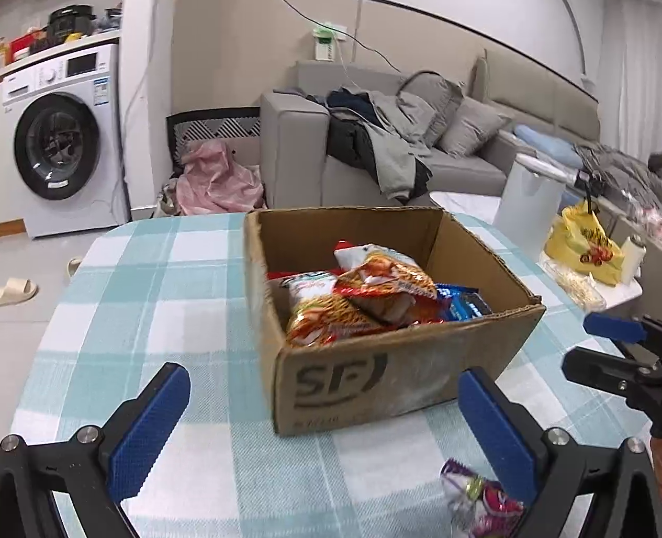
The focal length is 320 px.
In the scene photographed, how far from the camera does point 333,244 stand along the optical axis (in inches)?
11.90

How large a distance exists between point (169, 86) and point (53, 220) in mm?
986

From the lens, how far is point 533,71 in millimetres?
1866

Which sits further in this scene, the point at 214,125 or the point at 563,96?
the point at 563,96

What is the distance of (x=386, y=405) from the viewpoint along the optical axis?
21.9 cm

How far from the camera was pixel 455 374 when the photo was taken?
8.73 inches

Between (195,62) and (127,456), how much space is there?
2027 millimetres

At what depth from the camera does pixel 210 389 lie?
0.779 ft

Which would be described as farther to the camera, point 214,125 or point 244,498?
point 214,125

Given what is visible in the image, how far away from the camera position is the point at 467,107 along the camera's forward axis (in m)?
1.492

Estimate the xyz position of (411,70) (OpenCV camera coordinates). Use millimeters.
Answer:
(540, -1313, 1799)

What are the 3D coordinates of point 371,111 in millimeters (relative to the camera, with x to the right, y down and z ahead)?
(190, -731, 1366)

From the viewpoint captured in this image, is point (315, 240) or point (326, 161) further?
point (326, 161)

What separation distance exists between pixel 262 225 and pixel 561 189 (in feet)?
2.180

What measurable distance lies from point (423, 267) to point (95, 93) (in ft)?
4.746

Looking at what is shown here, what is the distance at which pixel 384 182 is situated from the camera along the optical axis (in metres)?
1.232

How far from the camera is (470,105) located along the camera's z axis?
1.495 m
